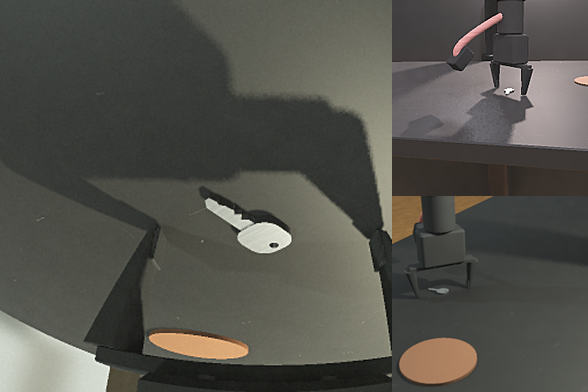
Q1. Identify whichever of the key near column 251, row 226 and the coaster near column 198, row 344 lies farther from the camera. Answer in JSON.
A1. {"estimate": "coaster"}

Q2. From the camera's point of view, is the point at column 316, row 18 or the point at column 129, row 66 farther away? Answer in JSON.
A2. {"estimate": "point at column 129, row 66"}

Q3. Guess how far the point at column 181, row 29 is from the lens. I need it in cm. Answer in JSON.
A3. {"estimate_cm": 6.6}

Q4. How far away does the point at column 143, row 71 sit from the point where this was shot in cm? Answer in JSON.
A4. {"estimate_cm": 7.6}

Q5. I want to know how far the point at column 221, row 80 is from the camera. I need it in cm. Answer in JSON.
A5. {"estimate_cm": 7.4}

